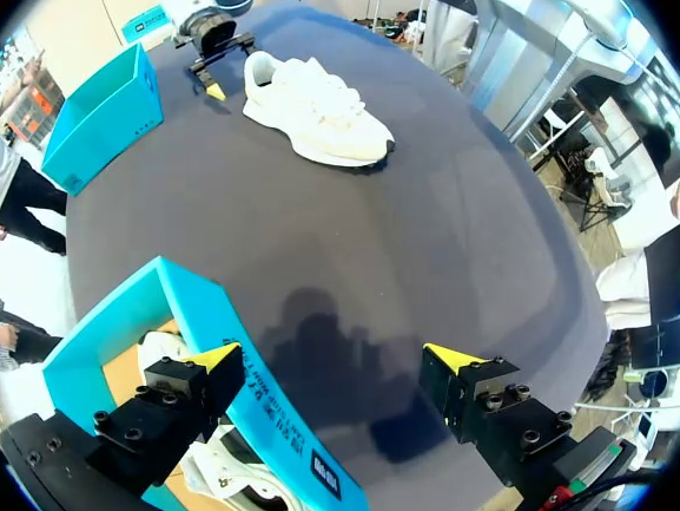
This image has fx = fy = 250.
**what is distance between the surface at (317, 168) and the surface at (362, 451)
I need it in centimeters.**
roughly 41 cm

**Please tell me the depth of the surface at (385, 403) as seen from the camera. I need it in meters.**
Roughly 0.28 m.

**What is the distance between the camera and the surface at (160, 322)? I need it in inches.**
10 in, roughly.

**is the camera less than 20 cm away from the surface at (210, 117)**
Nope

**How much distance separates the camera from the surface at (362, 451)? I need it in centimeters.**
26 cm from the camera.

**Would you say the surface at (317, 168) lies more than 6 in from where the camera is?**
Yep

